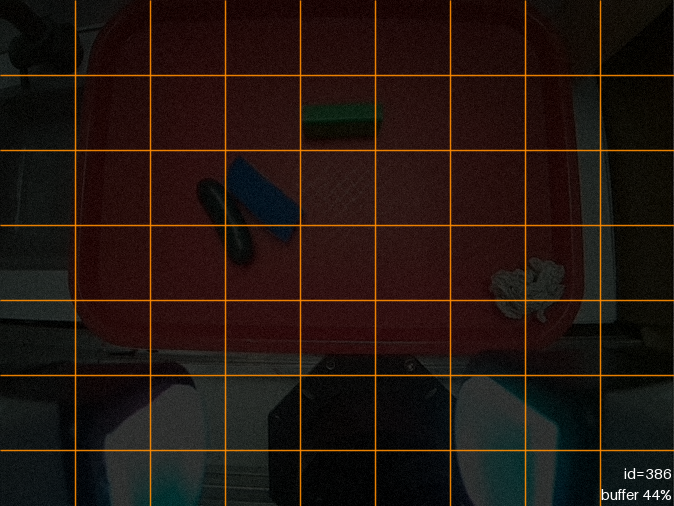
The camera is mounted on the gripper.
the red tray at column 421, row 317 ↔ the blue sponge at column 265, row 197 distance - 15.6 centimeters
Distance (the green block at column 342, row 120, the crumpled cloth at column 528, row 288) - 18.9 centimeters
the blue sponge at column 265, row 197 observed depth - 26.8 centimeters
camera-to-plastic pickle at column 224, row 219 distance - 26.8 centimeters
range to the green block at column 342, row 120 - 26.6 centimeters
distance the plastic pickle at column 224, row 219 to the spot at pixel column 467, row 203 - 19.6 centimeters
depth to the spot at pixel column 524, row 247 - 28.0 centimeters
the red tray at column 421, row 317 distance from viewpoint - 27.9 centimeters
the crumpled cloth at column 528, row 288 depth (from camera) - 25.2 centimeters
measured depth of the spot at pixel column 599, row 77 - 29.1 centimeters
